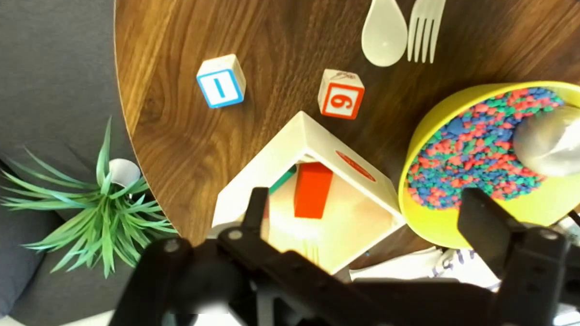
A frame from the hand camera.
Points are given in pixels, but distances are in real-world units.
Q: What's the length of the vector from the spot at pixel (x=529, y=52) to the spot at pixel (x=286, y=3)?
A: 21.2 cm
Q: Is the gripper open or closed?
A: The gripper is open, with its two black fingers spread well apart.
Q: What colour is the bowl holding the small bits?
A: Yellow.
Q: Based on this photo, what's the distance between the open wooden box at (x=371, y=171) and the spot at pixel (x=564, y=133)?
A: 15.7 cm
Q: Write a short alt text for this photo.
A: A robot gripper hovers over a round wooden table with an open box, two number blocks, cutlery and a bowl of colourful bits, beside a green plant.
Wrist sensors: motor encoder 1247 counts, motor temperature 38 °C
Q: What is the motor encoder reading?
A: The motor encoder reads 1247 counts.
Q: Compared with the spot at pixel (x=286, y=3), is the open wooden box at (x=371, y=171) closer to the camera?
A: nope
